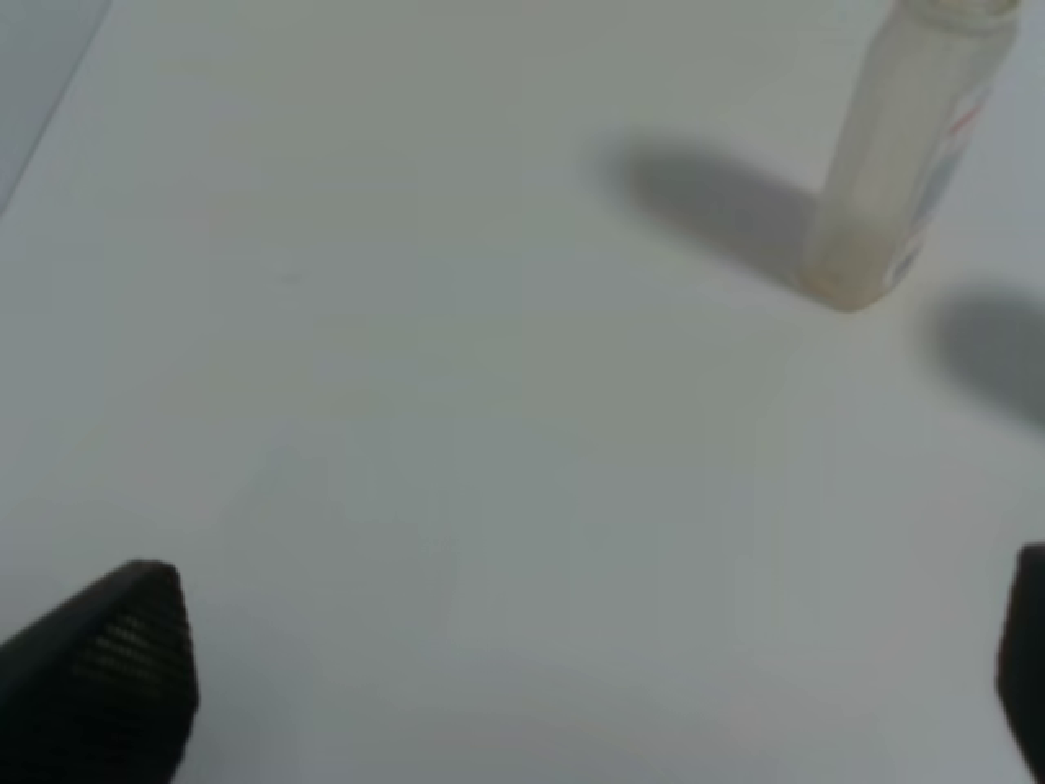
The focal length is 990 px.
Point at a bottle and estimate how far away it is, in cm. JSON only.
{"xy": [938, 53], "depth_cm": 35.9}
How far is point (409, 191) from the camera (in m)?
0.500
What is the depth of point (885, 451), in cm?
41.7
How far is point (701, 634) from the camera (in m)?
0.369
